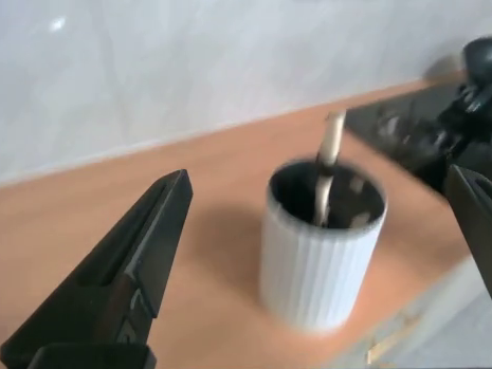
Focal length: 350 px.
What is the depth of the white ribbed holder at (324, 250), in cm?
43.0
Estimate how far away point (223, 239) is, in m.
0.60
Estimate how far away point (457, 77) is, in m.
1.28
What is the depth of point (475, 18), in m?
1.23
